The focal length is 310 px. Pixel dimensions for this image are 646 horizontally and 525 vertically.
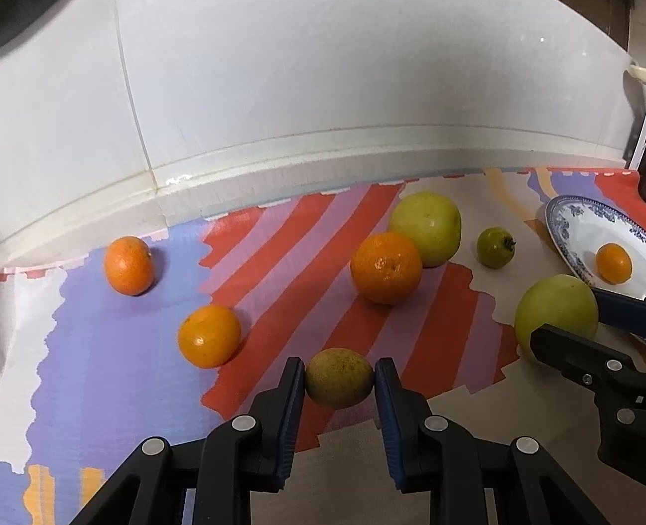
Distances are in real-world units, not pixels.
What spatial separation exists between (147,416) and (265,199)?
0.603ft

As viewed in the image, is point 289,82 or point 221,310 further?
point 289,82

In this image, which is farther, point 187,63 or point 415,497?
point 187,63

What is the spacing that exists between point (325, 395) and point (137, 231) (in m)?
0.218

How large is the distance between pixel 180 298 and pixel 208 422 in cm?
9.2

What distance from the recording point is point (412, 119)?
0.818 feet

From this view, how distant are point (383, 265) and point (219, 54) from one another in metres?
0.188

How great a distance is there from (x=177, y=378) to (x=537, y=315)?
7.61 inches

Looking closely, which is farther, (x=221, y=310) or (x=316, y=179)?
(x=316, y=179)

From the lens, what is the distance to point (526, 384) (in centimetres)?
12.9

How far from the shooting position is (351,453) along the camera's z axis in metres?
0.115

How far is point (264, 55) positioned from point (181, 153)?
0.100 m

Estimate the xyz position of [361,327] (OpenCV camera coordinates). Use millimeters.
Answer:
(21, 36, 167)

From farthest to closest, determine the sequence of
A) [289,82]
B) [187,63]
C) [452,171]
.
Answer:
[452,171]
[289,82]
[187,63]

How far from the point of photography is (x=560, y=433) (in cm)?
10.3

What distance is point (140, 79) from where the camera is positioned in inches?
6.54

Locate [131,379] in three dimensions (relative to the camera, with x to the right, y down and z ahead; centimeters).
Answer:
(-11.4, 6.6, 14.5)

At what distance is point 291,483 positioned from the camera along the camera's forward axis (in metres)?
0.106

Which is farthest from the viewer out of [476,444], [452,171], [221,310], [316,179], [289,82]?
[452,171]

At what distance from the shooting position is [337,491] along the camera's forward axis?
10.2 cm

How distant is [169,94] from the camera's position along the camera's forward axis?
0.183 metres

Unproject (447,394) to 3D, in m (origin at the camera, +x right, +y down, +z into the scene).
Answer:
(0.061, 0.064, 0.132)

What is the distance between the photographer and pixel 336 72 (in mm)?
207
